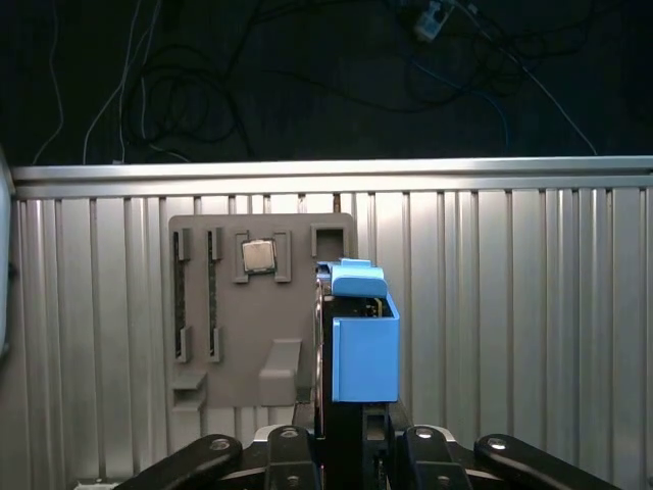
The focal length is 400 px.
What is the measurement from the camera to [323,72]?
1.27 m

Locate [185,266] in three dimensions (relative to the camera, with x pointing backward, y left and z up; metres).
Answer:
(-0.449, 0.157, -0.018)

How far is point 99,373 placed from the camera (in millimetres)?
462

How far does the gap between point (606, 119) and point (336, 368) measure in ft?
5.11

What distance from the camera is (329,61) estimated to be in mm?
1274

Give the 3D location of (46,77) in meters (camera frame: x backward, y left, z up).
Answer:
(-1.283, 0.901, 0.558)

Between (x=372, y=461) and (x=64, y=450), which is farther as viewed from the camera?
(x=64, y=450)

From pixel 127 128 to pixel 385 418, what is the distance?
140.3cm

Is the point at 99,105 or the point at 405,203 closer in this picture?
the point at 405,203

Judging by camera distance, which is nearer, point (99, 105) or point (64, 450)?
point (64, 450)

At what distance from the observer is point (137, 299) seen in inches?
18.11

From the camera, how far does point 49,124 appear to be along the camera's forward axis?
4.207 feet

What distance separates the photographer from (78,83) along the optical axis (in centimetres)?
128.1

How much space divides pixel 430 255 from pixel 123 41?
1.30m

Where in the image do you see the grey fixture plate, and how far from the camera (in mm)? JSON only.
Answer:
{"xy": [229, 338], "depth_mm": 454}

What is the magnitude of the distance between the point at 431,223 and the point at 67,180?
419 mm

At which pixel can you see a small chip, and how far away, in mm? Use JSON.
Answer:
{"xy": [258, 256], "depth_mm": 441}

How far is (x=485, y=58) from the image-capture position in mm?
1280

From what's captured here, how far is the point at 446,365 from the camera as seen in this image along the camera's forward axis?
1.532 ft

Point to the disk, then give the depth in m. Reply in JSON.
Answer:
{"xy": [362, 346], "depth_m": 0.116}
